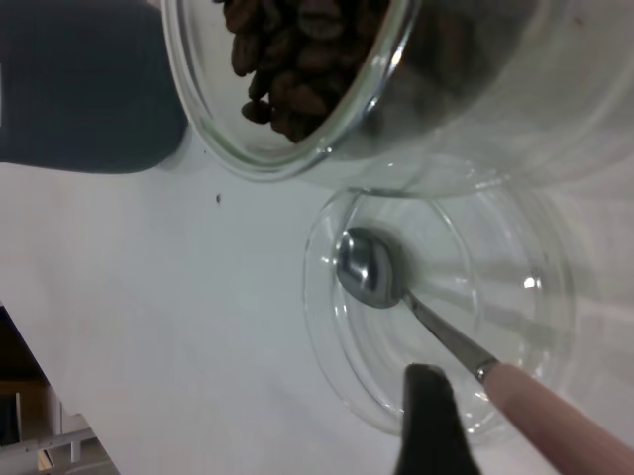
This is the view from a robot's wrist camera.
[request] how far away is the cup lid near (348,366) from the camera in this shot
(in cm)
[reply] Roughly 22.8 cm from the viewpoint.
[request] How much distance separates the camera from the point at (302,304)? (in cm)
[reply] 24.9 cm from the camera.
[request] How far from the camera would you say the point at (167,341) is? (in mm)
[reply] Roughly 370 mm.
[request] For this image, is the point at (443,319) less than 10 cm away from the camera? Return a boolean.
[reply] false
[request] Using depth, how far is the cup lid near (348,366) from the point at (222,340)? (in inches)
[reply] My estimate is 4.0 in.
